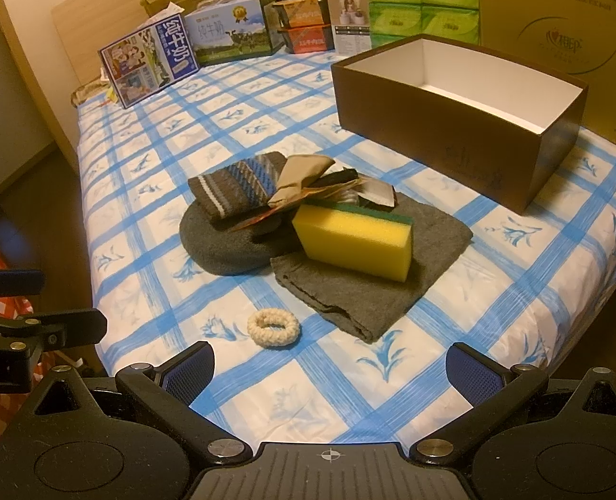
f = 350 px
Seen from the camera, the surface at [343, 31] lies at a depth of 811 millimeters.
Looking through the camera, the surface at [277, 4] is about 856 millimeters away.
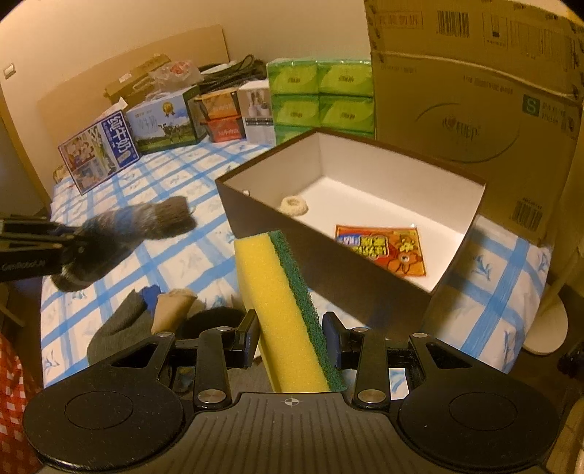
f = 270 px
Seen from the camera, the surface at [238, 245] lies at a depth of 159 millimeters.
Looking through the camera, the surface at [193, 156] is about 799 millimeters away.
